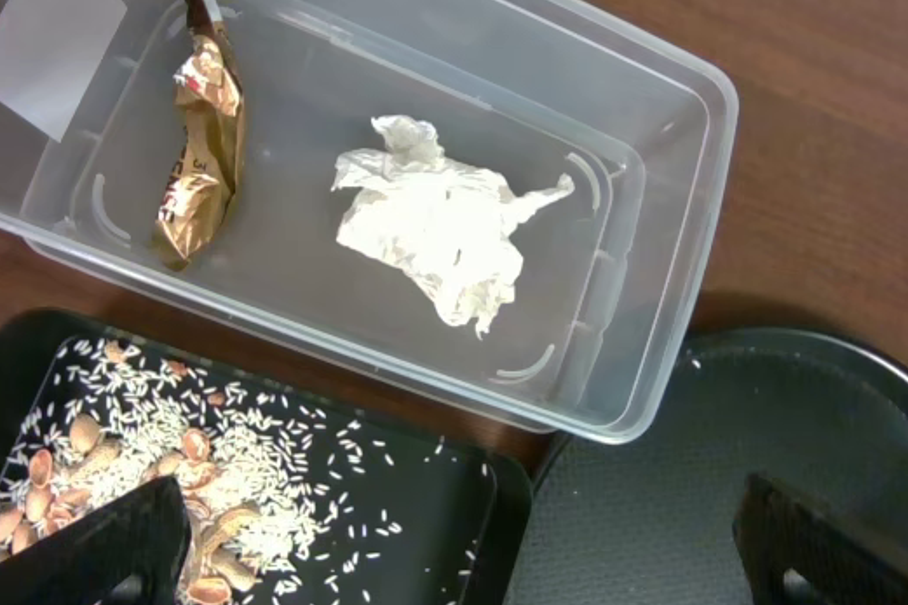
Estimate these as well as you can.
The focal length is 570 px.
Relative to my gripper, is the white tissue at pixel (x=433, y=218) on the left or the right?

Left

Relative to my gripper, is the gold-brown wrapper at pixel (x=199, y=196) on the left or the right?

Left

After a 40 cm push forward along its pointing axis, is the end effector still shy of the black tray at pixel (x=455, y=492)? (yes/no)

No

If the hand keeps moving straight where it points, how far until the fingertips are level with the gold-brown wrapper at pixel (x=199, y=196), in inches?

8.4 in

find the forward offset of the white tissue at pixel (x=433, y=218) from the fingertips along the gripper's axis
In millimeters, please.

216 mm

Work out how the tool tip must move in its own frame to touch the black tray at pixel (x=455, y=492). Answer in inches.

0.2 in to the left, then 6.7 in down, then 6.9 in forward

